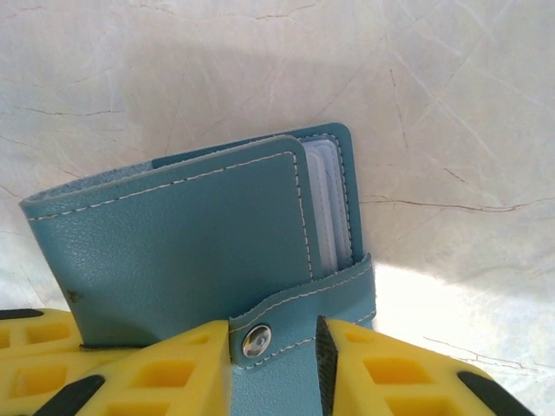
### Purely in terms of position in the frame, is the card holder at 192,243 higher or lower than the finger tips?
Higher.

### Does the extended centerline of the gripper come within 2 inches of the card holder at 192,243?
Yes.

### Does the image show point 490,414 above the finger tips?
No.

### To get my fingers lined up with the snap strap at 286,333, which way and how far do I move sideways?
Right: 0.1 inches.

